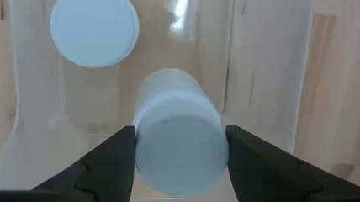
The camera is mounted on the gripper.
i need the depth for the pill bottle at <178, 142>
[A] 10 cm [B] 5 cm [C] 21 cm
-> [A] 10 cm
